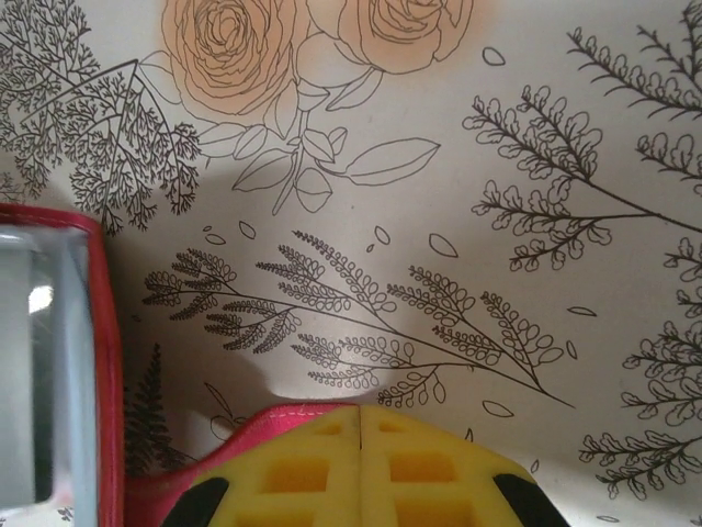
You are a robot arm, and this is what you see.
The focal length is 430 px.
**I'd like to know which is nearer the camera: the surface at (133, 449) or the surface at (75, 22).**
The surface at (75, 22)

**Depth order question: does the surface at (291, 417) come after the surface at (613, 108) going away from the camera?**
Yep

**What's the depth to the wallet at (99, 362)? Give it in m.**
0.111 m

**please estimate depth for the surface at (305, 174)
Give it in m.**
0.097 m

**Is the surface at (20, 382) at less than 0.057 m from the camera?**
Nope

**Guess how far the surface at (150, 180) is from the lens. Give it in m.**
0.114 m

